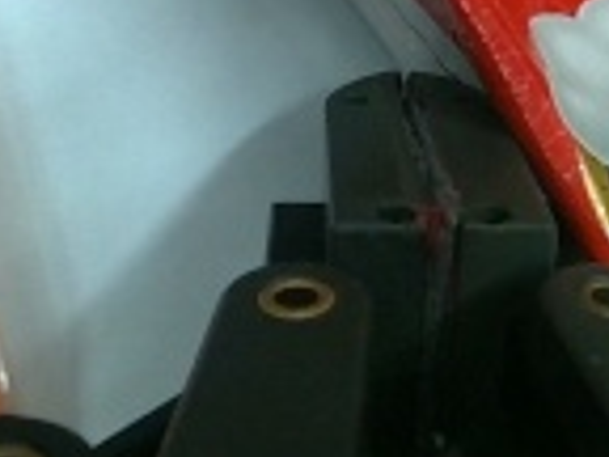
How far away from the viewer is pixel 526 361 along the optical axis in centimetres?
7.3

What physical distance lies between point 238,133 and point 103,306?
0.085 ft

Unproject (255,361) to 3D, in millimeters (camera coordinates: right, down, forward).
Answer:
(-3, 9, 65)

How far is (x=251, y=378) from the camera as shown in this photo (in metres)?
0.064

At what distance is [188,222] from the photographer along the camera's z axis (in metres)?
0.110

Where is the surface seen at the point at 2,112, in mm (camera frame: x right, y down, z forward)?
(-37, -14, 111)

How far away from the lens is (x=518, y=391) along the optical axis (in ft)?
0.251

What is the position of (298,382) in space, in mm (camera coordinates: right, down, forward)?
(0, 10, 63)

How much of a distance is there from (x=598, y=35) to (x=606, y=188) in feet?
0.055

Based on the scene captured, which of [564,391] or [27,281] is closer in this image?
[564,391]

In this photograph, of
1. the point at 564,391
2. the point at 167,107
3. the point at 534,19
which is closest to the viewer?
the point at 564,391

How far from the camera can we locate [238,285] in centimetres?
7.3

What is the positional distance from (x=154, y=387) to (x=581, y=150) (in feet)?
0.176

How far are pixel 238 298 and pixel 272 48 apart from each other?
52 millimetres

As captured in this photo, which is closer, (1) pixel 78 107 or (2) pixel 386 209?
(2) pixel 386 209

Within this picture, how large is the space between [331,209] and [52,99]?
5.0cm

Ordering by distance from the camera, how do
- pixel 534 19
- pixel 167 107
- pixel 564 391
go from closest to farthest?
pixel 564 391 < pixel 534 19 < pixel 167 107

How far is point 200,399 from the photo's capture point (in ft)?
0.204

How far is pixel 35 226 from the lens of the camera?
109mm

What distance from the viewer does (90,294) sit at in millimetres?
108

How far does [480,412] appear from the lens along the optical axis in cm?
8.0

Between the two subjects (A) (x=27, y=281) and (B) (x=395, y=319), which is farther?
(A) (x=27, y=281)
